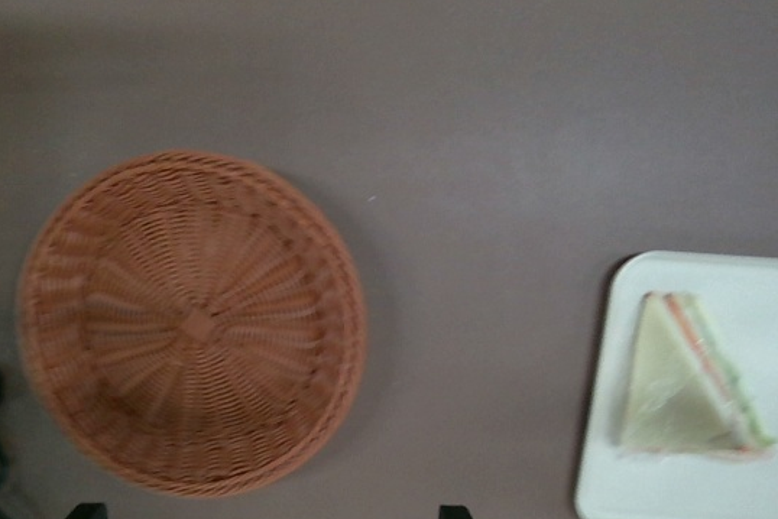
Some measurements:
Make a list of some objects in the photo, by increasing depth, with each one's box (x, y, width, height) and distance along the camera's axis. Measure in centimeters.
- round wicker basket: [19, 152, 347, 344]; 50.9 cm
- wrapped sandwich: [619, 292, 156, 165]; 51.0 cm

